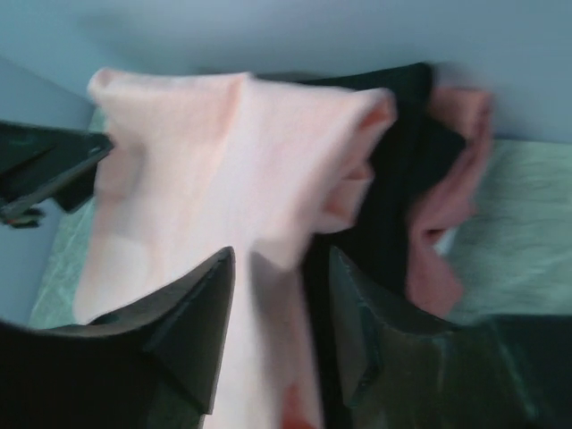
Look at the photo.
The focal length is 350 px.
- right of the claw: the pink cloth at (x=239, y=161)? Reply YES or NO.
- NO.
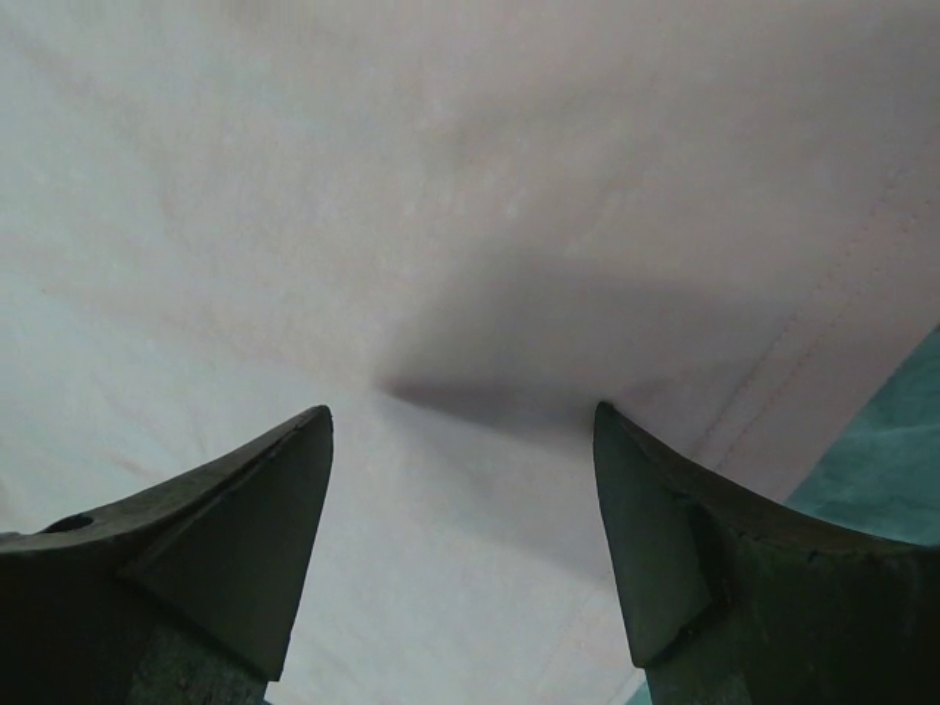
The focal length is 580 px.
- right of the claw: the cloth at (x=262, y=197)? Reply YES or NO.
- NO.
